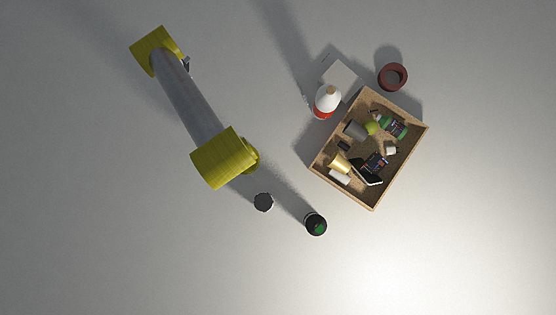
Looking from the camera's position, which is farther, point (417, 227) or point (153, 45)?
point (417, 227)

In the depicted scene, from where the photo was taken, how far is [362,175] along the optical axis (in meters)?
1.39

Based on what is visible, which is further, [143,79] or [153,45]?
[143,79]

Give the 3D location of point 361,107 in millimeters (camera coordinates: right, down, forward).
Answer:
(348, -209, 1520)

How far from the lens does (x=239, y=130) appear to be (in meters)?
1.53

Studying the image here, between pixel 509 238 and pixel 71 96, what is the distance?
190.3cm

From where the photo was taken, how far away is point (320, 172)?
149.8cm

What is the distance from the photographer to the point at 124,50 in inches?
62.12

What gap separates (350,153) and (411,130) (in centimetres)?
26.8

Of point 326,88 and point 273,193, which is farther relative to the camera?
point 273,193

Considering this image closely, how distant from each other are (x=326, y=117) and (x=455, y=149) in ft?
1.80

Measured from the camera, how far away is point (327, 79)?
4.900ft

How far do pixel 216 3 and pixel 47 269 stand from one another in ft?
4.32

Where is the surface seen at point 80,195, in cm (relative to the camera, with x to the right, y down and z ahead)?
(-82.1, 16.0, 152.2)

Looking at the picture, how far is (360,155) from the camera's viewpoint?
1.50 m

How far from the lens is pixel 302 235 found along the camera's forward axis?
1.48 m

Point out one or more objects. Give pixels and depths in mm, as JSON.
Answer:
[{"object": "charger", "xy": [391, 150], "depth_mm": 1473}, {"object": "box", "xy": [373, 165], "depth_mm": 1415}, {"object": "bottle", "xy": [315, 224], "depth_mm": 1224}, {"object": "cylinder", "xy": [339, 176], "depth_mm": 1454}]

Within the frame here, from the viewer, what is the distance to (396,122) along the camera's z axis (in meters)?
1.45
